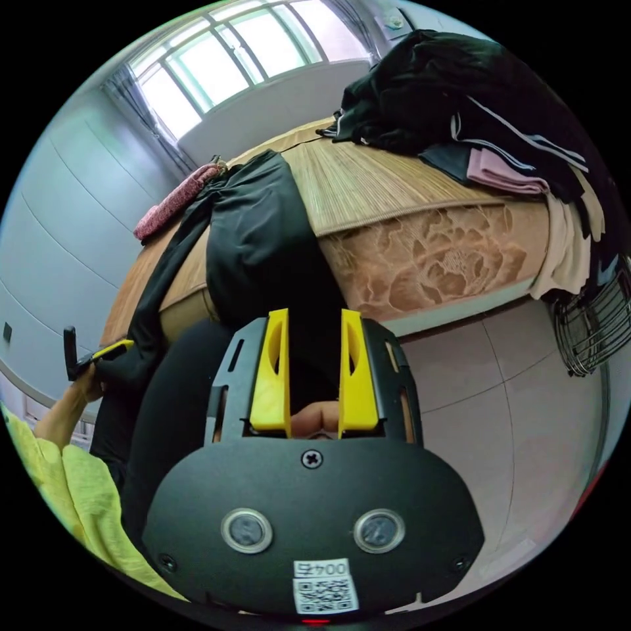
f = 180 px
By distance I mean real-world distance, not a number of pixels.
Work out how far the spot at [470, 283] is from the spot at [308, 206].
Estimated: 281 mm.
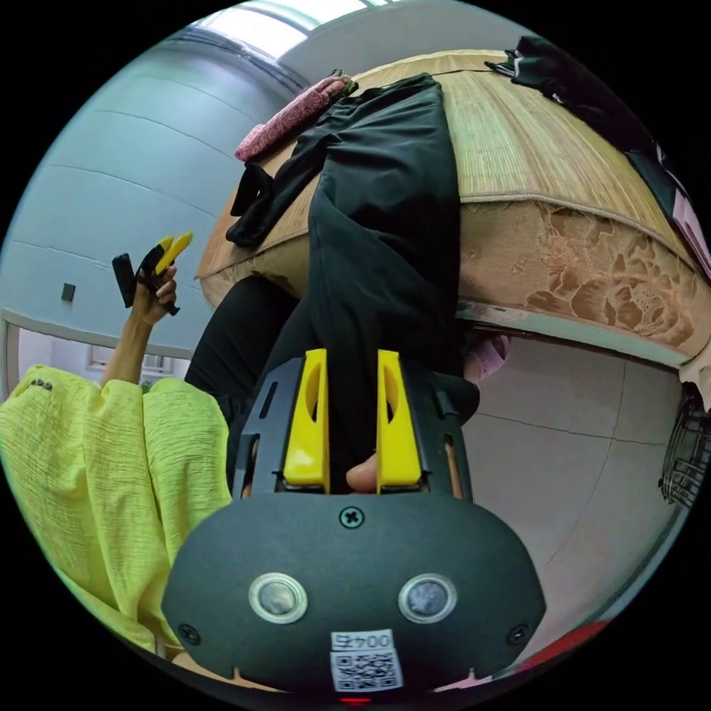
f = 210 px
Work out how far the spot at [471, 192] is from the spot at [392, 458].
Estimated: 252 mm.
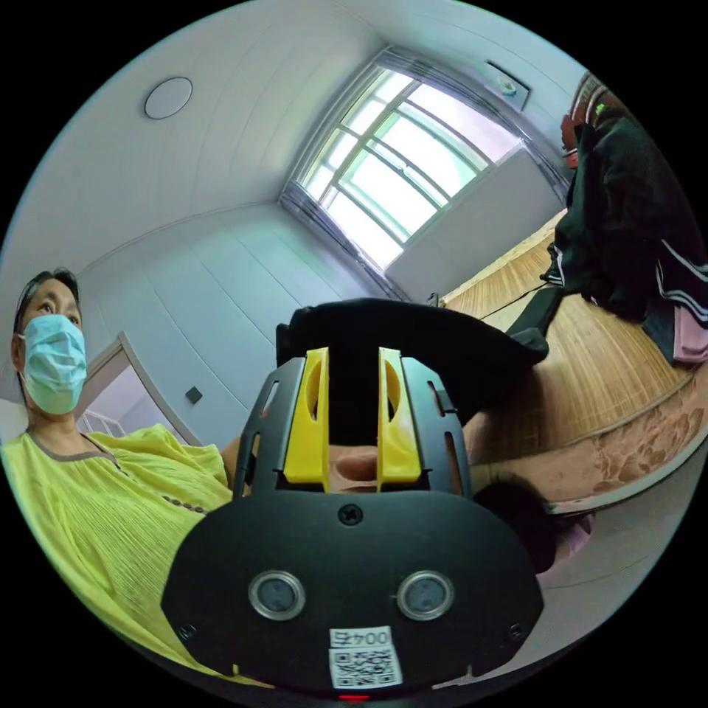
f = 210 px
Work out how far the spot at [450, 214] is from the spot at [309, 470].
Estimated: 2500 mm.
